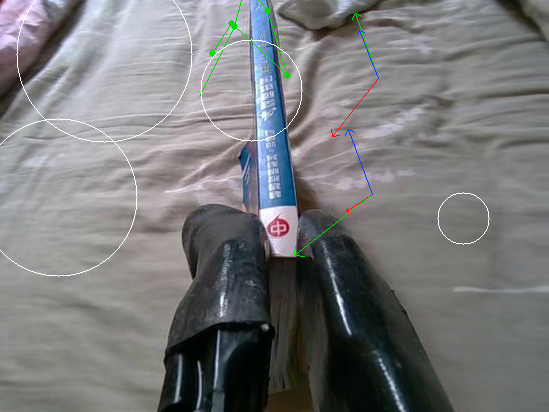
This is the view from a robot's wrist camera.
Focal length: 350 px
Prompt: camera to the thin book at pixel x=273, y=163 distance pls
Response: approx. 4.6 inches

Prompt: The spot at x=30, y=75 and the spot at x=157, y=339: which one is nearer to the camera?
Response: the spot at x=157, y=339

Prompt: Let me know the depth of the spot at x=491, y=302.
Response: approx. 8.5 inches

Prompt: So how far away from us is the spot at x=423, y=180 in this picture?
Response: approx. 11.2 inches

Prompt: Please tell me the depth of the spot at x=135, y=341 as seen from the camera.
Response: approx. 9.9 inches

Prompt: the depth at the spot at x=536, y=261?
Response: approx. 8.9 inches

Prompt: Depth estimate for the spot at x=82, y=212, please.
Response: approx. 13.2 inches

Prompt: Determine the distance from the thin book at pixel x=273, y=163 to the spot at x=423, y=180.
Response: approx. 8.2 inches

